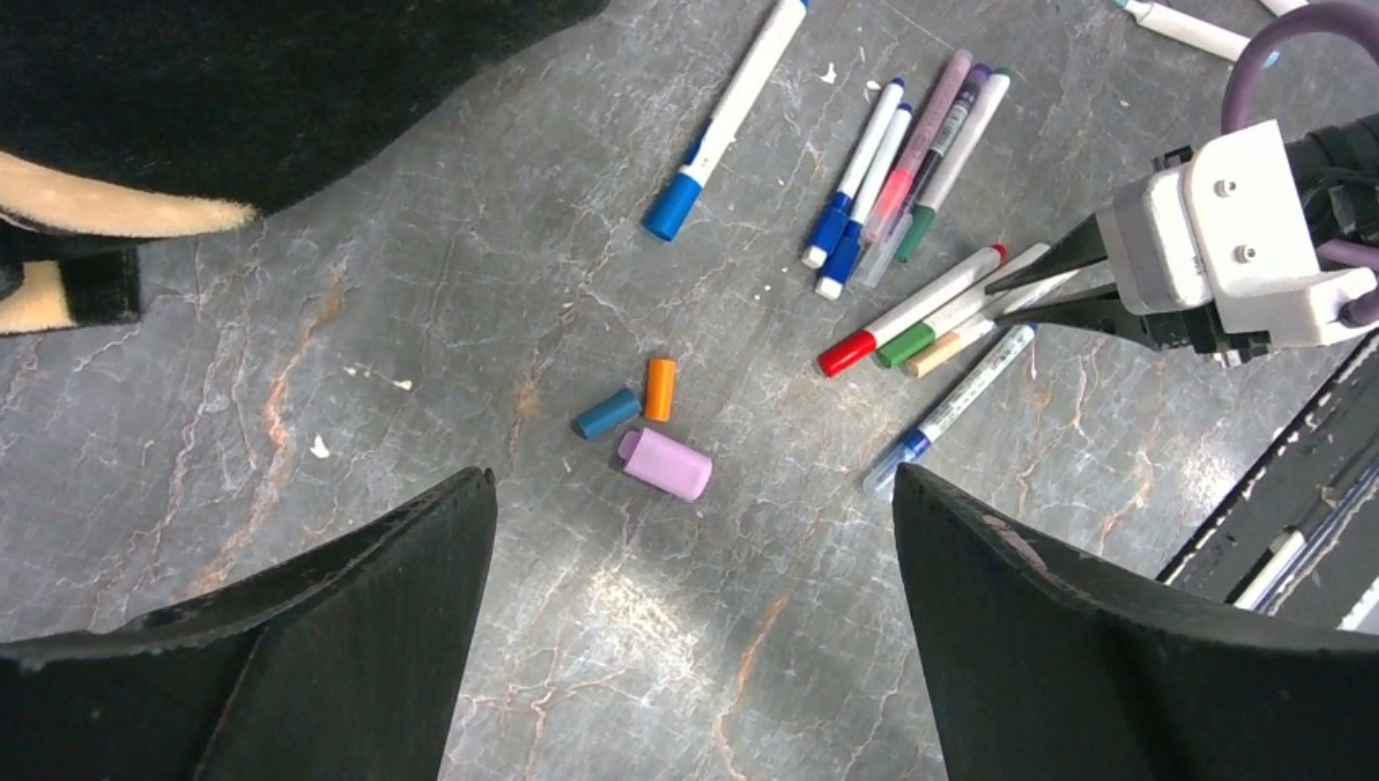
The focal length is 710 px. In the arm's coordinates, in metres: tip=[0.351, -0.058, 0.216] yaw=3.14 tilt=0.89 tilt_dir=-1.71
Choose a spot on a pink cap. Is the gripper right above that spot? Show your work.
Pink cap: pixel (672, 467)
Where the gripper would land: (626, 431)
Gap right in the image ≈ 0.020 m
Gap up in the image ≈ -0.017 m
Image right, in the arm's axes = (cos(yaw), sin(yaw)) = (cos(3.14), sin(3.14)) = (-1.000, 0.002)
Image up, in the arm's axes = (-sin(yaw), cos(yaw)) = (-0.002, -1.000)
Move = gap right × image right + gap up × image up = 0.020 × (-1.000, 0.002) + (-0.017) × (-0.002, -1.000) = (-0.020, 0.017) m
Goal = tip + move = (0.351, -0.058) + (-0.020, 0.017) = (0.331, -0.041) m
Length of the move = √((-0.020)² + 0.017²) = 0.026 m
Lined up (within 0.02 m)? 0.026 ≥ 0.02, so no
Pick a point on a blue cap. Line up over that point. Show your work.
Blue cap: pixel (672, 207)
Where the gripper would land: (626, 431)
Gap right in the image ≈ 0.021 m
Gap up in the image ≈ 0.108 m
Image right, in the arm's axes = (cos(yaw), sin(yaw)) = (cos(3.14), sin(3.14)) = (-1.000, 0.002)
Image up, in the arm's axes = (-sin(yaw), cos(yaw)) = (-0.002, -1.000)
Move = gap right × image right + gap up × image up = 0.021 × (-1.000, 0.002) + 0.108 × (-0.002, -1.000) = (-0.021, -0.108) m
Goal = tip + move = (0.351, -0.058) + (-0.021, -0.108) = (0.330, -0.166) m
Length of the move = √((-0.021)² + (-0.108)²) = 0.110 m
Lined up before the move (within 0.02 m)? 0.110 ≥ 0.02, so no
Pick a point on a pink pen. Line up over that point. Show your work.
Pink pen: pixel (950, 82)
Where the gripper would land: (626, 431)
Gap right in the image ≈ 0.172 m
Gap up in the image ≈ 0.183 m
Image right, in the arm's axes = (cos(yaw), sin(yaw)) = (cos(3.14), sin(3.14)) = (-1.000, 0.002)
Image up, in the arm's axes = (-sin(yaw), cos(yaw)) = (-0.002, -1.000)
Move = gap right × image right + gap up × image up = 0.172 × (-1.000, 0.002) + 0.183 × (-0.002, -1.000) = (-0.172, -0.183) m
Goal = tip + move = (0.351, -0.058) + (-0.172, -0.183) = (0.179, -0.241) m
Length of the move = √((-0.172)² + (-0.183)²) = 0.251 m
Lined up before the move (within 0.02 m)? 0.251 ≥ 0.02, so no
